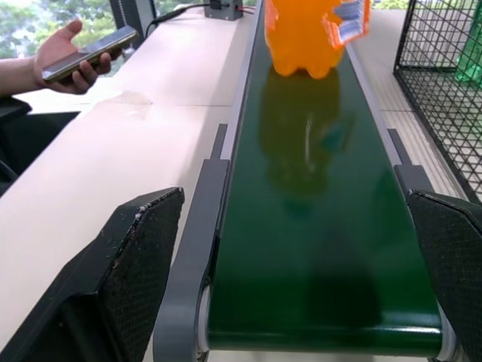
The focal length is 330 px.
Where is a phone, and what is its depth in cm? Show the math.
Location: (90, 54)
Edge pixels: (43, 79), (136, 30)
Size in pixels = sqrt((136 - 43)**2 + (79 - 30)**2) = 105 px
Physical size ~ 16.7 cm
Depth = focal length * physical size / size in pixels = 330 * 16.7 / 105 = 52.5 cm
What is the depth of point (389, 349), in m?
0.108
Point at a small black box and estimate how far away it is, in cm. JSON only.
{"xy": [223, 4], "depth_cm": 56.0}
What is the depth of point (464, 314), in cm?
7.2
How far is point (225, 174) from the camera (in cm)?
16.4
